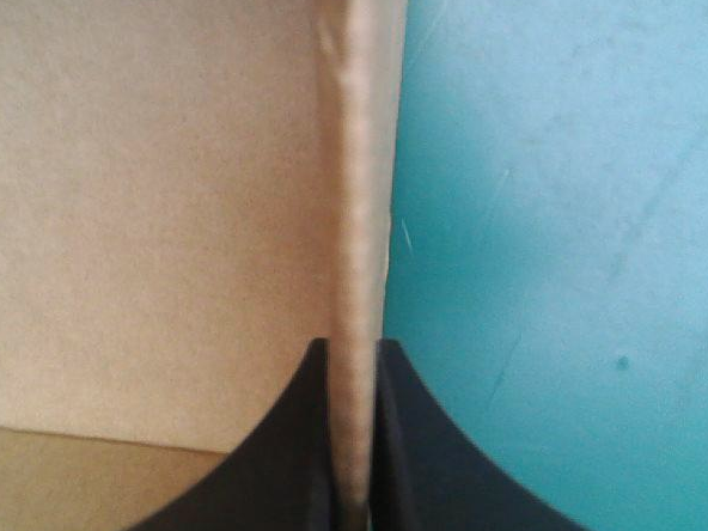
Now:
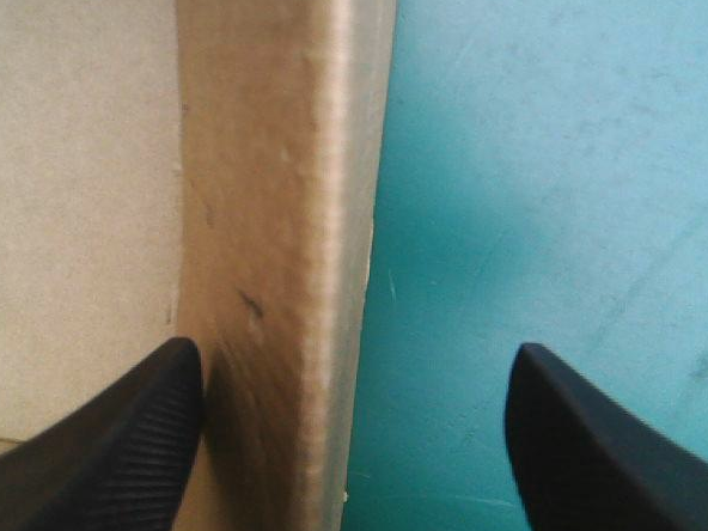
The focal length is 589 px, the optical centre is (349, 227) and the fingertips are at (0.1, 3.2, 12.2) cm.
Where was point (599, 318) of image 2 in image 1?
[616, 244]
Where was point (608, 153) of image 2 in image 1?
[604, 74]
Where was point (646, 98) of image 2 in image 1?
[635, 13]
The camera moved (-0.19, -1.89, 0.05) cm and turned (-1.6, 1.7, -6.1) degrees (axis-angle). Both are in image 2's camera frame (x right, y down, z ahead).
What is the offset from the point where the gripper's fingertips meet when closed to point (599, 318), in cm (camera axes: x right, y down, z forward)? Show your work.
In image 1: (616, 244)
Lens distortion: small
Corrected for the turn = (616, 244) rotated by (1.6, -1.7, 6.1) degrees = (593, 254)
Shift in y = 254 - 318 = -64 px
Pixels from centre = 254 - 227 = 27 px
Depth = (focal length * move down - pixels from centre * move ahead) / shift = (589 * (-1.89) - 27 * 0.05) / (-64) = (-1113.21 - 1.35) / (-64) = -1114.56 / (-64) = 17.4 cm
Right of the camera = (x - centre x) * depth / focal length = (599 - 349) * 17.4 / 589 = 7.4 cm
Down from the camera = (y - centre y) * depth / focal length = (318 - 227) * 17.4 / 589 = 2.7 cm
Offset = (right, down, depth) - fingertips = (7.4, 2.7, 17.4) - (0.1, 3.2, 12.2) = (7.3, -0.5, 5.2) cm
Between the fingers? no
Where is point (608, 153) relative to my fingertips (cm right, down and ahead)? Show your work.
In image 1: (604, 74)
Lens distortion: small
Corrected for the turn = (604, 74) rotated by (1.6, -1.7, 6.1) degrees = (601, 85)
Shift in y = 85 - 153 = -68 px
Pixels from centre = 85 - 227 = -142 px
Depth = (focal length * move down - pixels from centre * move ahead) / shift = (589 * (-1.89) - (-142) * 0.05) / (-68) = (-1113.21 - (-7.1)) / (-68) = -1106.11 / (-68) = 16.3 cm
Right of the camera = (x - centre x) * depth / focal length = (608 - 349) * 16.3 / 589 = 7.2 cm
Down from the camera = (y - centre y) * depth / focal length = (153 - 227) * 16.3 / 589 = -2.0 cm
Offset = (right, down, depth) - fingertips = (7.2, -2.0, 16.3) - (0.1, 3.2, 12.2) = (7.1, -5.2, 4.1) cm
Between the fingers? no
